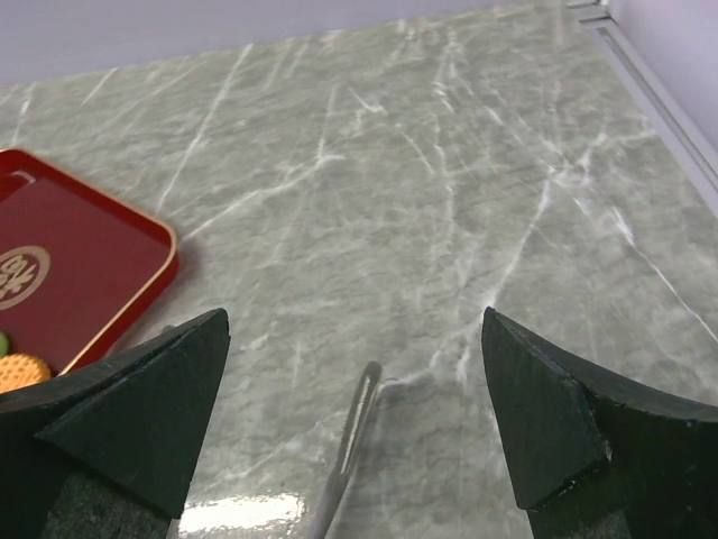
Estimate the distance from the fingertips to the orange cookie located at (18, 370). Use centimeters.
roughly 23.5 cm
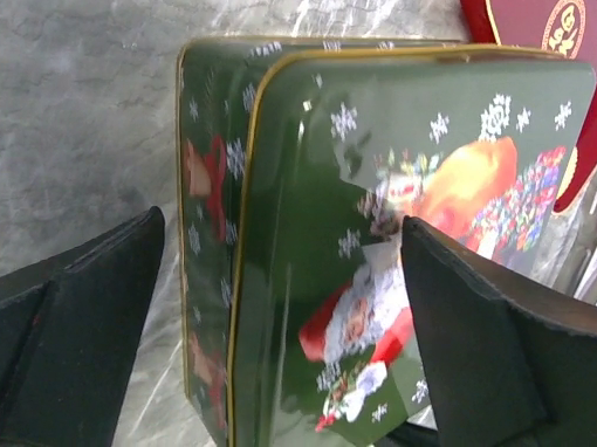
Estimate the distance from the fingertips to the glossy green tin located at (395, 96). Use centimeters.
roughly 5.4 cm
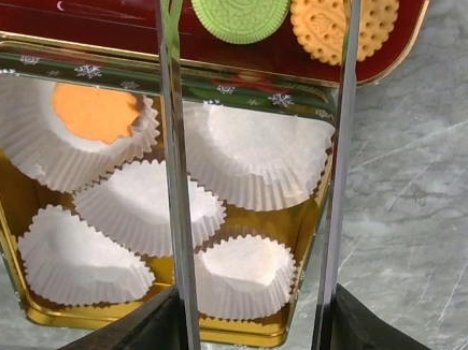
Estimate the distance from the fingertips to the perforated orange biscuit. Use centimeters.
roughly 13.6 cm
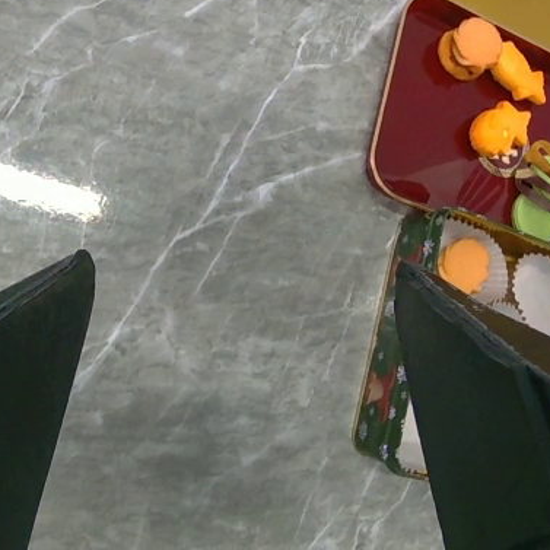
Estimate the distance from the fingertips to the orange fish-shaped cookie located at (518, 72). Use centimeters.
roughly 38.3 cm
